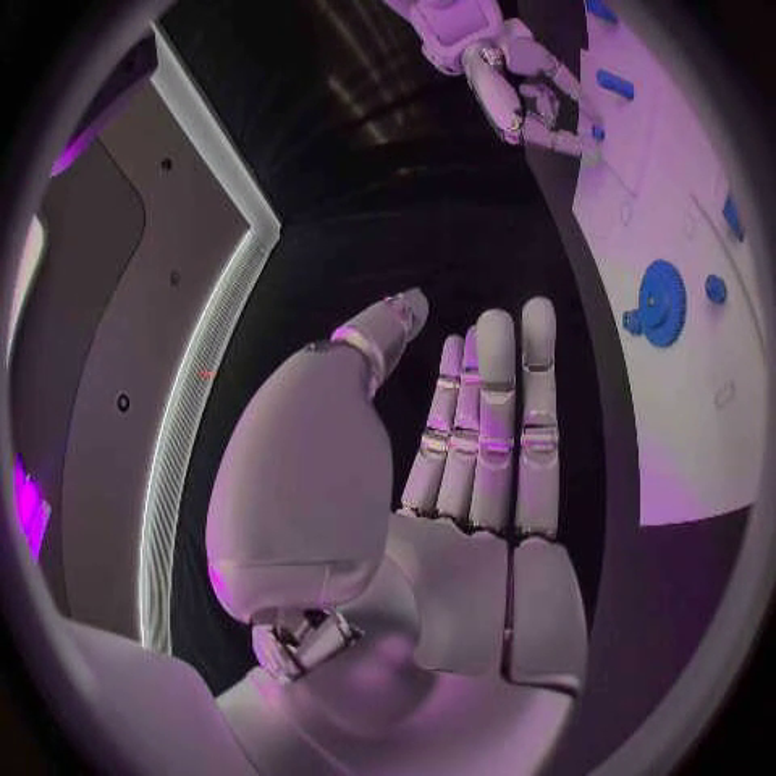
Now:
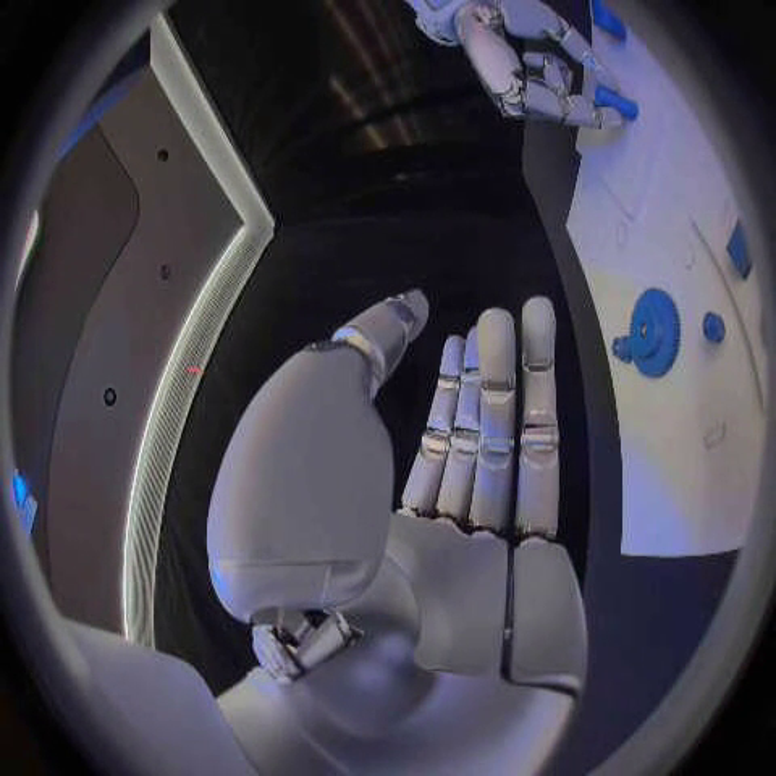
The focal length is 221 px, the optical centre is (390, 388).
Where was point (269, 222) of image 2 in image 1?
[275, 223]
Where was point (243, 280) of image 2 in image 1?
[251, 282]
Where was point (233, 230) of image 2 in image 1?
[240, 233]
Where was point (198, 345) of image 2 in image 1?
[208, 348]
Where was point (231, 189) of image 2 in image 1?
[236, 194]
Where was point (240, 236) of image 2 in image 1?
[247, 239]
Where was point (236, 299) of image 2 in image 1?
[245, 302]
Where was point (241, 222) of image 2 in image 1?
[247, 225]
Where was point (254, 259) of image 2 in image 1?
[262, 261]
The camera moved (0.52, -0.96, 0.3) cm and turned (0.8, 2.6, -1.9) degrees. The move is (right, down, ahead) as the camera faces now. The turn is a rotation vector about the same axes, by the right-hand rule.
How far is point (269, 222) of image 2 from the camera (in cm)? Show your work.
In image 1: (275, 223)
Lens distortion: too large to triangulate
Depth ≈ 125.0 cm
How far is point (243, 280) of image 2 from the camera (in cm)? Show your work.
In image 1: (251, 282)
Lens distortion: too large to triangulate
Depth ≈ 114.0 cm
